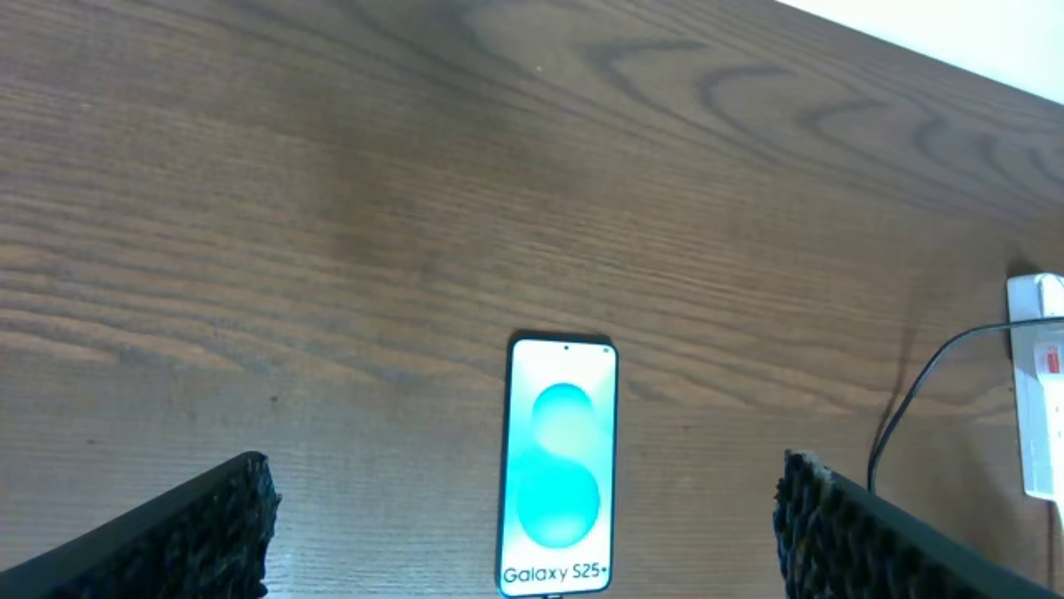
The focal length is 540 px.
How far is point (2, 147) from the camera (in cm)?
27.4
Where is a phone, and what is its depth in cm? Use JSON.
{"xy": [562, 366], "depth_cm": 35.0}
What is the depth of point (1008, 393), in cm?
49.8
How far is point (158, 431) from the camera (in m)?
0.280
